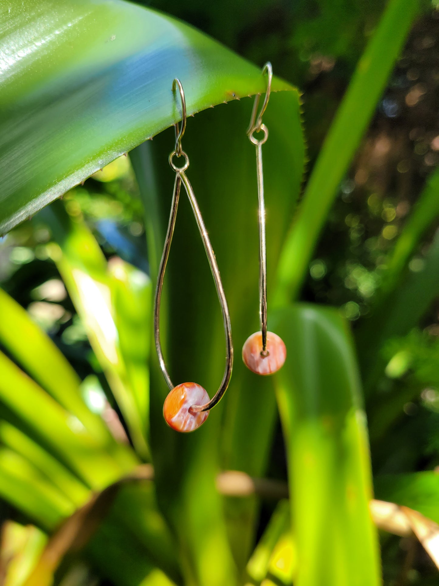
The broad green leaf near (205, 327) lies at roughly 10.8 centimeters from the camera.
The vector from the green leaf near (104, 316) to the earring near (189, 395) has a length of 10.3 centimeters.
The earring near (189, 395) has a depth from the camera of 9.2 centimeters.
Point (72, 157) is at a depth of 6.0 centimeters.
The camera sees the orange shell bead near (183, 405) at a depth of 9.1 centimeters.
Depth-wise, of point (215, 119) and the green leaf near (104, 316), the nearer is point (215, 119).
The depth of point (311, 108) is 20.8 centimeters.
